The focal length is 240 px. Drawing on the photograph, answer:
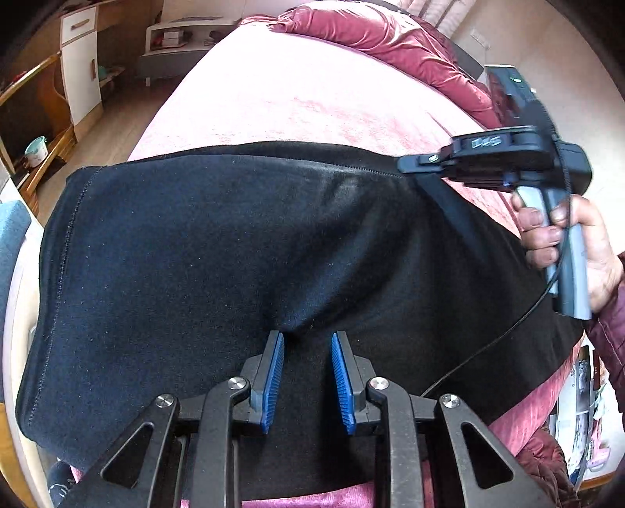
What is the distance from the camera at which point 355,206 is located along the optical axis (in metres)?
0.15

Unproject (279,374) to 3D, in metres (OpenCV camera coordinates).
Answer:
(-0.012, 0.044, 0.097)

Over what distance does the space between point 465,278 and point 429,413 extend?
127 millimetres

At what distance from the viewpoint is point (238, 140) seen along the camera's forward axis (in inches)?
7.31

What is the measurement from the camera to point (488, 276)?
0.15 m

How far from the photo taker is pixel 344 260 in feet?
0.46

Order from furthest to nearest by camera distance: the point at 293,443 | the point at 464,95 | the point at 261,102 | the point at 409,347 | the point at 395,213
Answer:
1. the point at 464,95
2. the point at 261,102
3. the point at 395,213
4. the point at 409,347
5. the point at 293,443

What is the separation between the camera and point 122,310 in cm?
9.6

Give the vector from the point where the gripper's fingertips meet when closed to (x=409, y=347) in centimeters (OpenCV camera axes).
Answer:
(6.2, 1.0, 0.0)

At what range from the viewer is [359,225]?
0.492ft

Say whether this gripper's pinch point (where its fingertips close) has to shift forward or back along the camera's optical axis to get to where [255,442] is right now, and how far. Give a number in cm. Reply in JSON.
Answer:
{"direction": "back", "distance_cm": 4.0}

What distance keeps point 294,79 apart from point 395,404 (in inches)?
15.88

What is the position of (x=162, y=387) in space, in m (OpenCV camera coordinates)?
(-0.069, 0.055, 0.091)

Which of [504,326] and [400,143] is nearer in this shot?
[504,326]

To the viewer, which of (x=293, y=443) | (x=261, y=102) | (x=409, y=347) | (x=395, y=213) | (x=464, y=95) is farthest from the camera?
(x=464, y=95)

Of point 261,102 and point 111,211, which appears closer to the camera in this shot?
point 111,211

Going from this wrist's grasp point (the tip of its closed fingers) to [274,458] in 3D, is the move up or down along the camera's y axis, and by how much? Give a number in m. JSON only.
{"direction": "down", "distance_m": 0.053}

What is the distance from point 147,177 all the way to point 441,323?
0.712 ft

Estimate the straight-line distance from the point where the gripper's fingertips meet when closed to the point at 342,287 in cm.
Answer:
3.3

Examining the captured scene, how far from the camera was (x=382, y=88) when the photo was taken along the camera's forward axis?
388mm

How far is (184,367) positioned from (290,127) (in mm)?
226

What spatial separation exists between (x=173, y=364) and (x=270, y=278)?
67mm

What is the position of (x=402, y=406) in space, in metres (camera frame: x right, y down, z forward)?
(0.030, 0.042, 0.063)

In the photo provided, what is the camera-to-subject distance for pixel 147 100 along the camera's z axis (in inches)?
32.57

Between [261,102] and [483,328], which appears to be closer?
[483,328]

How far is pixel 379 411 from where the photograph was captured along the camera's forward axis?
0.220 ft

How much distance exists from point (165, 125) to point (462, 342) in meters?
0.33
